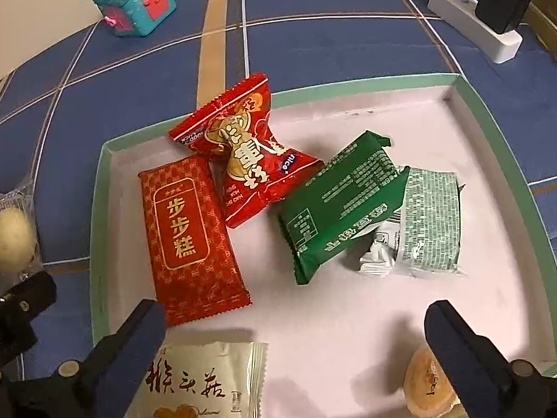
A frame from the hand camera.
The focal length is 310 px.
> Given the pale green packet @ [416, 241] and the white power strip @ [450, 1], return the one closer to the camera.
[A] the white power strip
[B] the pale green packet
B
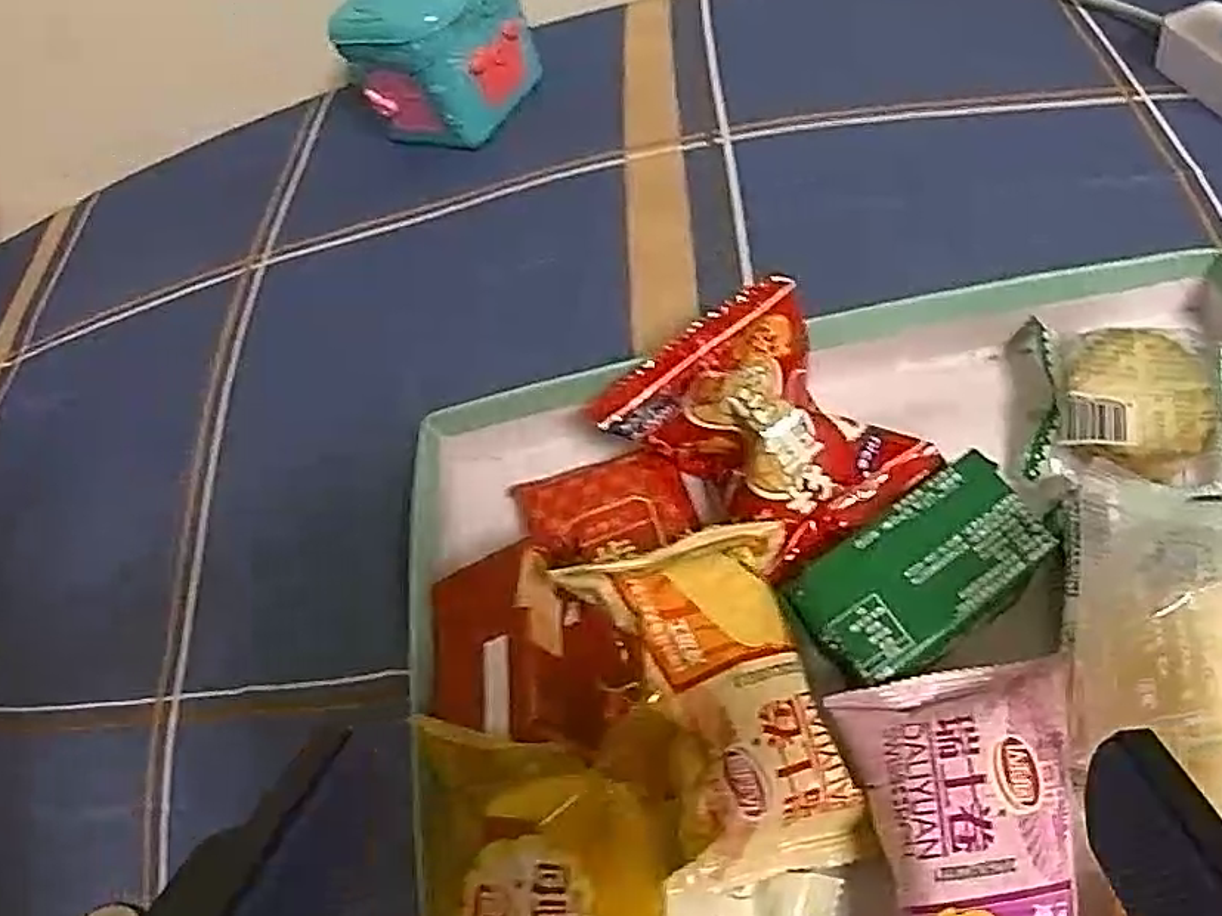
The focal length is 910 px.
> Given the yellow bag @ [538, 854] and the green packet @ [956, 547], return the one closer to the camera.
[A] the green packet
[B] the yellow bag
B
